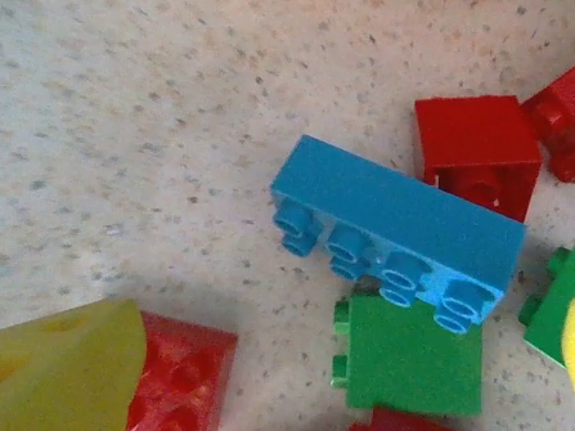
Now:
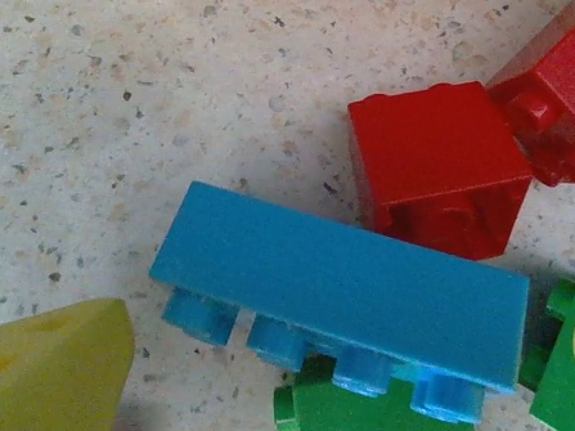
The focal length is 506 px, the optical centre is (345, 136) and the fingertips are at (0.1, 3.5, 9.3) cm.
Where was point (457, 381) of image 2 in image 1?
[466, 284]
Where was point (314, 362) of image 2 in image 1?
[367, 280]
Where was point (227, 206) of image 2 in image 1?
[324, 152]
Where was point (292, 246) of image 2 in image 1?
[364, 182]
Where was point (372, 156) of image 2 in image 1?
[427, 135]
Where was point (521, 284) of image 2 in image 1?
[521, 228]
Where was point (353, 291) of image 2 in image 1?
[402, 215]
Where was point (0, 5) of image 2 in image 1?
[183, 10]
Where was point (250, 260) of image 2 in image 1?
[336, 186]
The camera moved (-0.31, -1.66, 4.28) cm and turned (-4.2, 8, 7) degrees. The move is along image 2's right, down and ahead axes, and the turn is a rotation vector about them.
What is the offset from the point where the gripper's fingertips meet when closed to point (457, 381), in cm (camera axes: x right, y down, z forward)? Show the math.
Same point in image 1: (466, 284)
Lens distortion: small
Corrected for the turn = (466, 284) rotated by (4.2, -8, -7) degrees = (406, 231)
Disparity in y = 231 - 381 = -150 px
Pixels from centre = 231 - 136 = 95 px
Depth = (focal length × move down - pixels from centre × move ahead) / disparity = (506 × (-1.66) - 95 × 4.28) / (-150) = (-839.96 - 406.6) / (-150) = -1246.56 / (-150) = 8.3 cm
Right of the camera = (x - centre x) × depth / focal length = (457 - 345) × 8.3 / 506 = 1.8 cm
Down from the camera = (y - centre y) × depth / focal length = (381 - 136) × 8.3 / 506 = 4.0 cm
Offset = (right, down, depth) - fingertips = (1.8, 4.0, 8.3) - (0.1, 3.5, 9.3) = (1.7, 0.5, -1.0) cm
Between the fingers? yes
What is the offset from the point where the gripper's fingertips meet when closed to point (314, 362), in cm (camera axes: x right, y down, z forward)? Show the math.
Same point in image 1: (367, 280)
Lens distortion: small
Corrected for the turn = (367, 280) rotated by (4.2, -8, -7) degrees = (311, 241)
Disparity in y = 241 - 362 = -121 px
Pixels from centre = 241 - 136 = 105 px
Depth = (focal length × move down - pixels from centre × move ahead) / disparity = (506 × (-1.66) - 105 × 4.28) / (-121) = (-839.96 - 449.4) / (-121) = -1289.36 / (-121) = 10.7 cm
Right of the camera = (x - centre x) × depth / focal length = (314 - 345) × 10.7 / 506 = -0.7 cm
Down from the camera = (y - centre y) × depth / focal length = (362 - 136) × 10.7 / 506 = 4.8 cm
Offset = (right, down, depth) - fingertips = (-0.7, 4.8, 10.7) - (0.1, 3.5, 9.3) = (-0.8, 1.3, 1.4) cm
Between the fingers? no
